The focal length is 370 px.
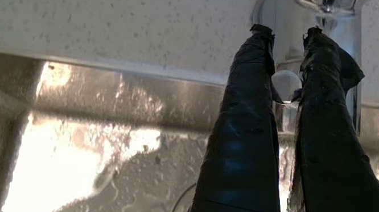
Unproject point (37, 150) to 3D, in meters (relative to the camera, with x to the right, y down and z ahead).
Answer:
(-0.166, 0.048, 0.445)

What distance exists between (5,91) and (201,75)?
7.55 inches

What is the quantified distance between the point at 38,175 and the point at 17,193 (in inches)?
1.04

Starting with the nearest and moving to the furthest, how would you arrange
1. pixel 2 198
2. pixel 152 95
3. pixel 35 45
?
pixel 35 45 < pixel 152 95 < pixel 2 198

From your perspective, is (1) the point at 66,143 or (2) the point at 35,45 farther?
(1) the point at 66,143

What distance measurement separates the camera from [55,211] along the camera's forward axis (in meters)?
0.443

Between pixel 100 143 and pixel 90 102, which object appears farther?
pixel 100 143

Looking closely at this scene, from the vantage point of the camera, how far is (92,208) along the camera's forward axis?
0.445 metres

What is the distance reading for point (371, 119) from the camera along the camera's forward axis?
29.0 centimetres

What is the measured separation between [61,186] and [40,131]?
2.59 inches

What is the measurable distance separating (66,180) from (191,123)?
0.157 metres

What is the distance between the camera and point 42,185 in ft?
1.457

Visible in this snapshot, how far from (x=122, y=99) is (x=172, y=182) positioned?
15.8 cm

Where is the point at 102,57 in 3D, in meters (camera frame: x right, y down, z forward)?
(-0.056, -0.032, 0.251)

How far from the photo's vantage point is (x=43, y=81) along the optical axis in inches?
12.11

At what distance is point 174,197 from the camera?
44.8 centimetres

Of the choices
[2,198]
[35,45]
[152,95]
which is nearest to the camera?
[35,45]

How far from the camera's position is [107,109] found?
38.8cm

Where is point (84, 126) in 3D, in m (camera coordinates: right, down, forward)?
(-0.118, 0.022, 0.453)

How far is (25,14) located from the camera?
9.91 inches

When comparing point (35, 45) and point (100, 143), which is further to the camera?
point (100, 143)

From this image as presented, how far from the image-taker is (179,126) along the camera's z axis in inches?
17.18

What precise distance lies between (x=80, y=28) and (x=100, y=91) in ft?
0.234
